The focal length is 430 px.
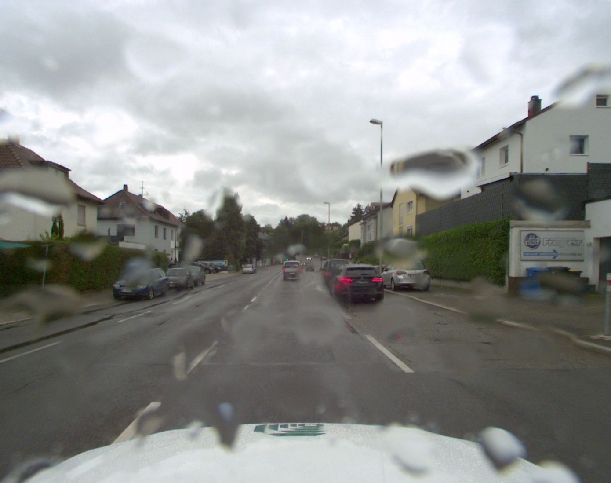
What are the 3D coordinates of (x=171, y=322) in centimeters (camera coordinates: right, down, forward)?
(-371, 222, 1152)

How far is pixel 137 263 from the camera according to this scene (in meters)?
27.9

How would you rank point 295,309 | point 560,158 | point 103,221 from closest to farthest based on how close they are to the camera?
point 295,309 → point 560,158 → point 103,221

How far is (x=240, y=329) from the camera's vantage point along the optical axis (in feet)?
32.4

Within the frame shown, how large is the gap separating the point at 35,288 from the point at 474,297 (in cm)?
1855

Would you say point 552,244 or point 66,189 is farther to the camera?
point 66,189

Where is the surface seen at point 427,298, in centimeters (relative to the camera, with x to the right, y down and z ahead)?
(482, 226, 1724)

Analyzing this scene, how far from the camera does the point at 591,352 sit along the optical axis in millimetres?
7175

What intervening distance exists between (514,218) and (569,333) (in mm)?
10568

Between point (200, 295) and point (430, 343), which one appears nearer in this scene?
point (430, 343)

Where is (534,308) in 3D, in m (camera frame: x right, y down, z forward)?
(6.75, 1.97, 12.95)

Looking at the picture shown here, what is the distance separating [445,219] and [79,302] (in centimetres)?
2007

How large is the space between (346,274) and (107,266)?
567 inches

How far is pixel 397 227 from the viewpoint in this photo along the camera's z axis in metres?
55.0

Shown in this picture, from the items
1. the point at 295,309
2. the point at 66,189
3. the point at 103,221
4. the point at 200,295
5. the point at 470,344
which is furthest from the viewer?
the point at 103,221

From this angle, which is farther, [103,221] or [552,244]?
[103,221]

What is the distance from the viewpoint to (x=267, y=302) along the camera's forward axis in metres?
17.0

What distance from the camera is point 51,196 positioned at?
2812 cm

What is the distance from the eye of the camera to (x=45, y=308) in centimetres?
1495

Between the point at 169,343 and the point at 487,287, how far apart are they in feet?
51.2

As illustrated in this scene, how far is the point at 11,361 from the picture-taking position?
6.65m

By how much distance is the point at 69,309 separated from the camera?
50.2 ft

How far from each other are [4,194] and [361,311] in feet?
81.2
